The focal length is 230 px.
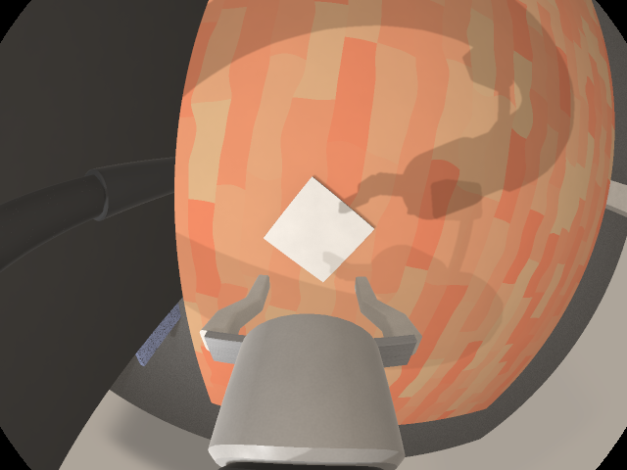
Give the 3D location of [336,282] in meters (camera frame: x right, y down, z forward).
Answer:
(0.030, 0.063, 0.296)

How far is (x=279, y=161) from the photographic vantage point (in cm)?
24.6

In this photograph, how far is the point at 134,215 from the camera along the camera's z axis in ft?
1.66

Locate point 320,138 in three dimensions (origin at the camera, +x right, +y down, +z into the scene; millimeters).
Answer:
(8, -106, 235)

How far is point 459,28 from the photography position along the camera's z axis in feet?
0.54

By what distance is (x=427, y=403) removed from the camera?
413 millimetres

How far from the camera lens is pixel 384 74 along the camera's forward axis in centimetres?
20.4

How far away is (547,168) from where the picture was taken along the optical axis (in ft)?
0.71

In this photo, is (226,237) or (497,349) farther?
(497,349)

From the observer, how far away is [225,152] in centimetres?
24.5

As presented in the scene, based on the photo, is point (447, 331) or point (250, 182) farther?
point (447, 331)

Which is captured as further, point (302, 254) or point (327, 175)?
point (302, 254)

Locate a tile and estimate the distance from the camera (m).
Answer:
(318,230), 0.267 m

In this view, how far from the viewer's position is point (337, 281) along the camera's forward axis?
11.61 inches

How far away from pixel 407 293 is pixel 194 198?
1.034 feet

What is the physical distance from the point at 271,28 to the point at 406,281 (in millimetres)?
367

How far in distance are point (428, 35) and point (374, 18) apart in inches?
2.73

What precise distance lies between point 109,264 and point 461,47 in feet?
2.69
